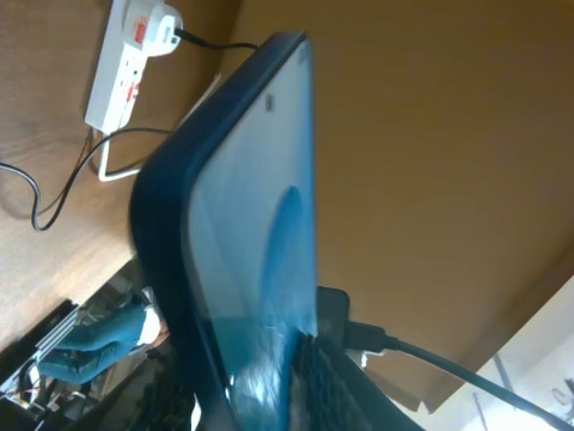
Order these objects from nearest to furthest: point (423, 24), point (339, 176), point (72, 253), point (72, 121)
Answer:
point (72, 121)
point (72, 253)
point (423, 24)
point (339, 176)

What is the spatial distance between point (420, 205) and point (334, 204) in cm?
16.8

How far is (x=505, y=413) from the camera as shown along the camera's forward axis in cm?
265.3

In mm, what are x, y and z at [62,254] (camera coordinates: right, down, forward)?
(-314, 54, 519)

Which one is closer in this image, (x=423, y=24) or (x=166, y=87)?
(x=166, y=87)

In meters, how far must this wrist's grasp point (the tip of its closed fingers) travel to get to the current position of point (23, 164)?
0.36

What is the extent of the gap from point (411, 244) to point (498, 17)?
42.6 centimetres

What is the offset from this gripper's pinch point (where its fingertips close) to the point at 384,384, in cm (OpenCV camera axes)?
(24.5, 38.0, 87.0)

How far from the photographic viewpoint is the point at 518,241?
0.78 metres

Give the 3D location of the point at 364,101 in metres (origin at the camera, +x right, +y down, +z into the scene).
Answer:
(0.142, -0.213, 0.737)

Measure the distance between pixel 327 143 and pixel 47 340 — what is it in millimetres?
595

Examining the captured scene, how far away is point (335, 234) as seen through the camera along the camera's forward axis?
0.84 metres

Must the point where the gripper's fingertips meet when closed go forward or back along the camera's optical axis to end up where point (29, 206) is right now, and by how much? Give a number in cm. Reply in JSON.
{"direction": "forward", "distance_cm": 29.8}

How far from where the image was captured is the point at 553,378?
2.52m

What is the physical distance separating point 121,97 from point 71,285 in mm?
343

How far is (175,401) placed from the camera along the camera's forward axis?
73 mm

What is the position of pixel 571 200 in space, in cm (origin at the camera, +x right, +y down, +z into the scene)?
(51.2, -2.7, 73.6)

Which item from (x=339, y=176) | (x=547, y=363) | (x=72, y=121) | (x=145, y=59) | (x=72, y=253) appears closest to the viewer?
(x=72, y=121)

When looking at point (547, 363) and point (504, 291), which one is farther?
point (547, 363)

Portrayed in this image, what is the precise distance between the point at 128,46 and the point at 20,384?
0.47 m

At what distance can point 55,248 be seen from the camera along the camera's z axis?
490mm

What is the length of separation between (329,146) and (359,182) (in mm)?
94

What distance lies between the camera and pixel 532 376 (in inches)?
105.19

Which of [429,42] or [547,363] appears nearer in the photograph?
[429,42]

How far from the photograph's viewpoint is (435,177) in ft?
2.50

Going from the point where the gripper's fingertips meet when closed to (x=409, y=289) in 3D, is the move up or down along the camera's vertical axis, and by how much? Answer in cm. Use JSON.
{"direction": "down", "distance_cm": 12.4}

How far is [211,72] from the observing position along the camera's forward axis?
740 millimetres
